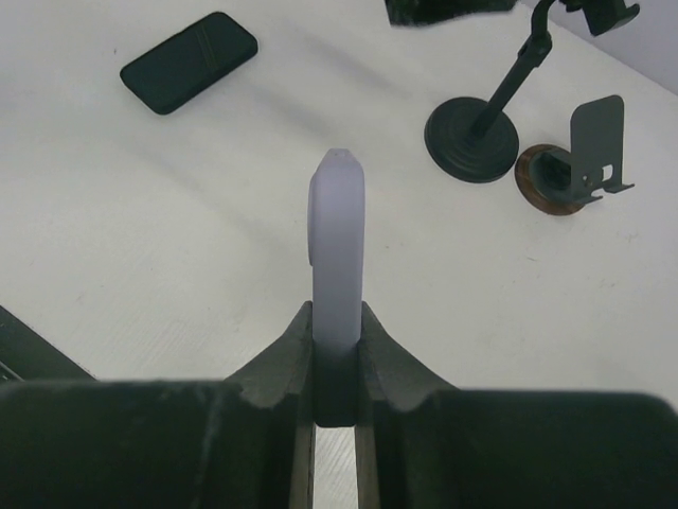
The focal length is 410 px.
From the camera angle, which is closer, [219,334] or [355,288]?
[355,288]

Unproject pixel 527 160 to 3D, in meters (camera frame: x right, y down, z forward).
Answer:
(0.220, -0.117, 0.484)

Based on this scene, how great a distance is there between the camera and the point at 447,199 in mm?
461

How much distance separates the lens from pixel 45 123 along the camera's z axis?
0.428 meters

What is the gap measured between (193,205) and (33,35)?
0.281 meters

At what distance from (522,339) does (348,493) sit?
224 millimetres

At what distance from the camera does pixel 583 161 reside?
419 mm

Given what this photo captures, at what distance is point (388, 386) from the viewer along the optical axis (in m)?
0.074

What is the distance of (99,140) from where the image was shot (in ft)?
1.409

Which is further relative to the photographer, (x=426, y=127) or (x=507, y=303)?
(x=426, y=127)

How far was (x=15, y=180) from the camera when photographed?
0.404 m

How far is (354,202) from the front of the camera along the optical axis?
0.324 ft

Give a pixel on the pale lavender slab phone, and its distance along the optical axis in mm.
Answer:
(336, 228), 99 mm

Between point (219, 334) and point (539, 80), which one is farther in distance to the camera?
point (539, 80)

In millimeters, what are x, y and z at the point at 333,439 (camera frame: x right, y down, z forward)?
(-6, 158, 363)

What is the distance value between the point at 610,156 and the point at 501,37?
24.3 cm

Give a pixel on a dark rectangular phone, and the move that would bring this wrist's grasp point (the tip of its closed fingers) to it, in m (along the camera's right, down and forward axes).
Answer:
(189, 62), offset (-0.170, -0.242, 0.315)

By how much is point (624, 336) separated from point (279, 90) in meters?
0.467

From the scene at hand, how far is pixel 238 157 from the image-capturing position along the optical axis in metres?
0.444
